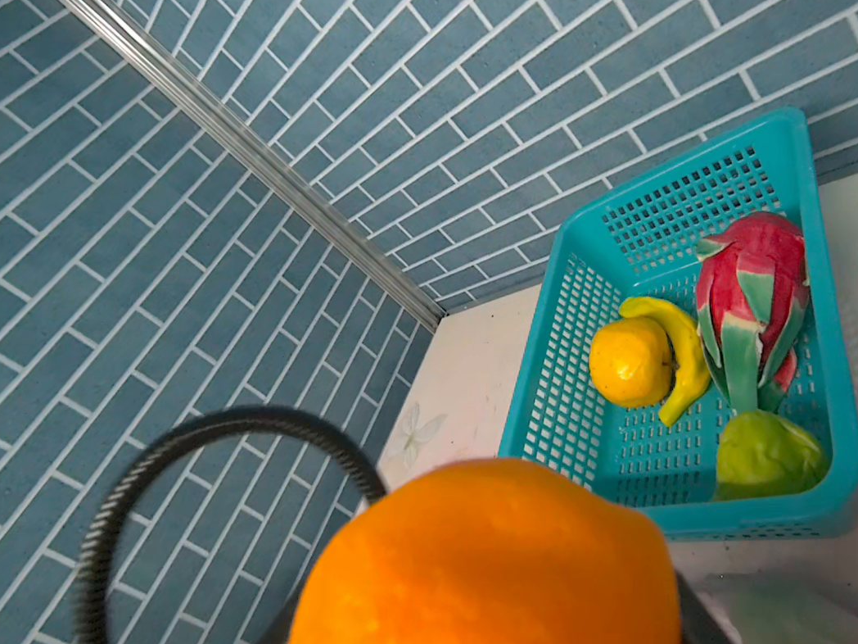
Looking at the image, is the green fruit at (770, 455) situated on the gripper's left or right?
Right.
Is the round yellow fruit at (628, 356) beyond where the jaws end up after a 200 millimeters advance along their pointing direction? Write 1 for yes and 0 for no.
1
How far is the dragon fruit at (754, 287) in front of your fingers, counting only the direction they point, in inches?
~11.9 inches.
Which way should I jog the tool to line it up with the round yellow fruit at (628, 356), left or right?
Right.
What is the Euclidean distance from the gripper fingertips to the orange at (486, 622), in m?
~0.031 meters.
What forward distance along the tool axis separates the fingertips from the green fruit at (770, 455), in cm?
~19.7 centimeters.
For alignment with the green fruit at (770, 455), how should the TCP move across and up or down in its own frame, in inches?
7.2 inches to the right, then 6.1 inches down.
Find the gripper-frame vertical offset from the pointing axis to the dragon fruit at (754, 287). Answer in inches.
4.0 inches down.
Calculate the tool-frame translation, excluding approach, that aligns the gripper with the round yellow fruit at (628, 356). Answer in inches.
5.2 inches to the right, then 7.1 inches down.
